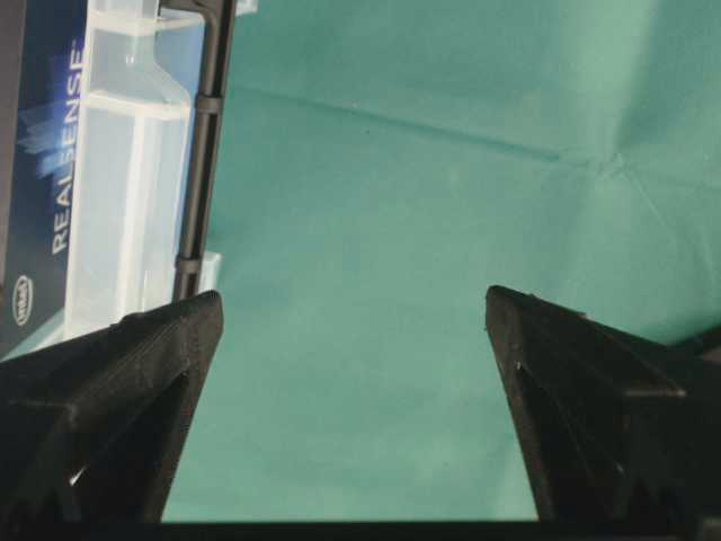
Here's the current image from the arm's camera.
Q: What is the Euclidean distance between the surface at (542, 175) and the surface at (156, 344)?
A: roughly 27.0 cm
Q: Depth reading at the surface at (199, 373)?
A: roughly 14.5 cm
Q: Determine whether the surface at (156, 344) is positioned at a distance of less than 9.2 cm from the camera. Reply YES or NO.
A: NO
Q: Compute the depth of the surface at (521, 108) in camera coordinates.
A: roughly 34.2 cm
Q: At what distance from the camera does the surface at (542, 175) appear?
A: roughly 35.2 cm
